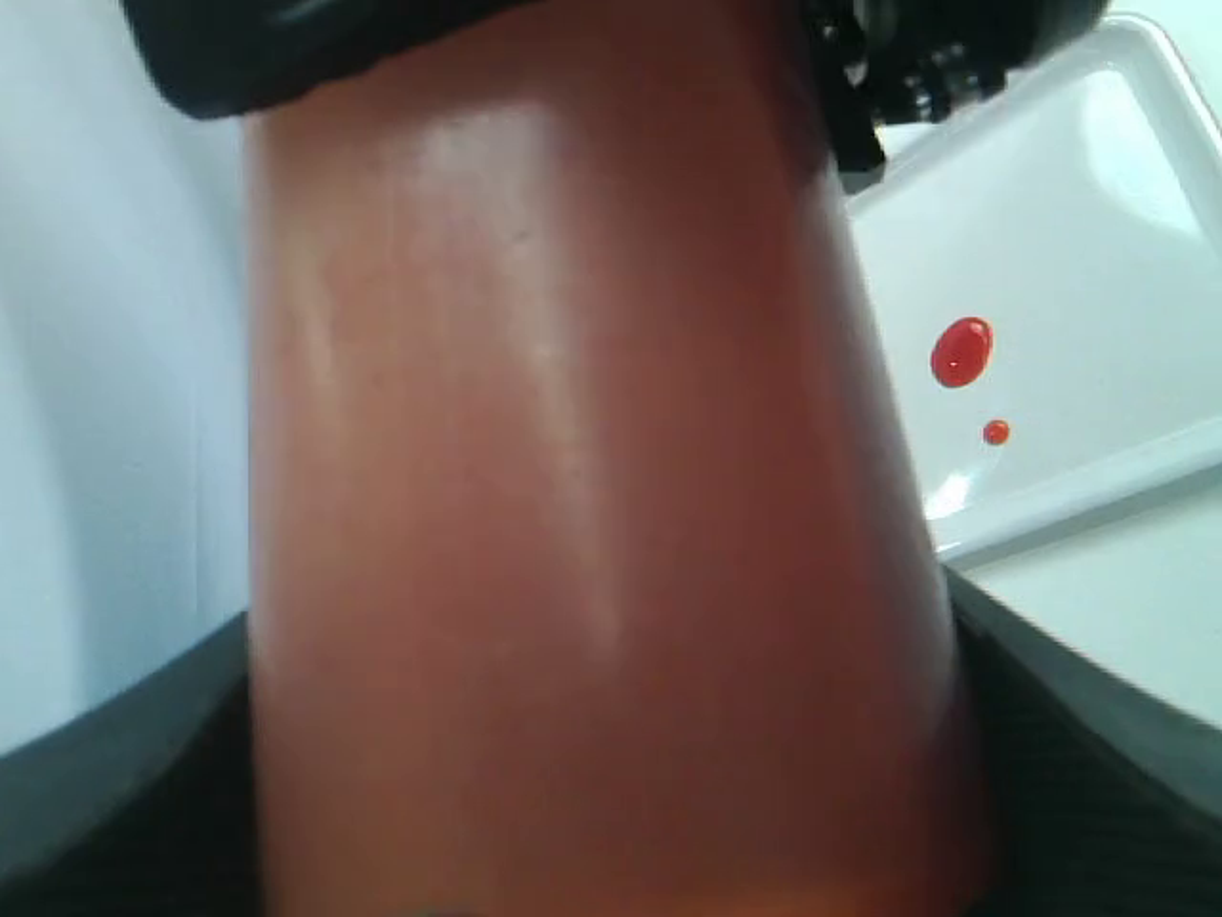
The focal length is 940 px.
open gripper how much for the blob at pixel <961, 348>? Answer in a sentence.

The blob at pixel <961, 348> measures 32 millimetres across.

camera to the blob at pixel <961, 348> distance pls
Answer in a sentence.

The blob at pixel <961, 348> is at a depth of 418 millimetres.

